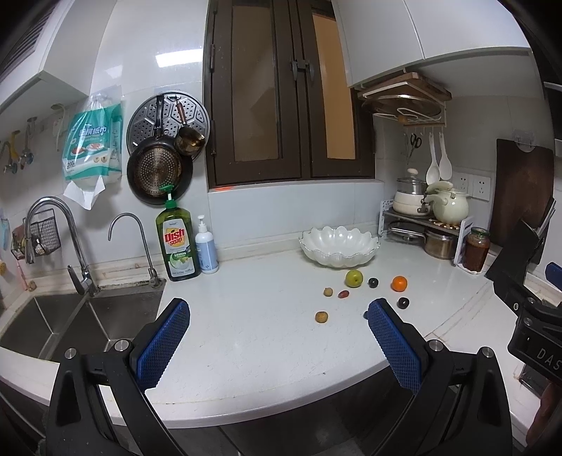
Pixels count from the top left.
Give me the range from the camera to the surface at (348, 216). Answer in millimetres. 902 millimetres.
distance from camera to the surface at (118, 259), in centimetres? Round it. 64 centimetres.
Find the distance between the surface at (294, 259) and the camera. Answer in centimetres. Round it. 76 centimetres.
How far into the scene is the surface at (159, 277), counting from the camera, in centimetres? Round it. 65 centimetres.
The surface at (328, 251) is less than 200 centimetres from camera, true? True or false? True.
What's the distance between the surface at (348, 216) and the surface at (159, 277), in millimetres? 786 millimetres.
